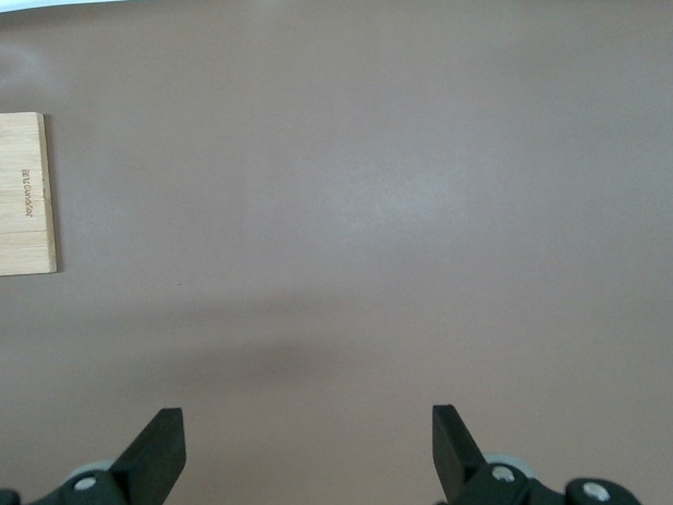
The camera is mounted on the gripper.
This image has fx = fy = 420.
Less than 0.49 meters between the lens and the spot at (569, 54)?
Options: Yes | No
No
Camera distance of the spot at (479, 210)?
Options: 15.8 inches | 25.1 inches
25.1 inches
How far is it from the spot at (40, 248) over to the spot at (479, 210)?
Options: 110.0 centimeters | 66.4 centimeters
66.4 centimeters
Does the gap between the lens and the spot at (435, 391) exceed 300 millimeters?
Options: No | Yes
Yes
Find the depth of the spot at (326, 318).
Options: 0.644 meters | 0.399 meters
0.644 meters
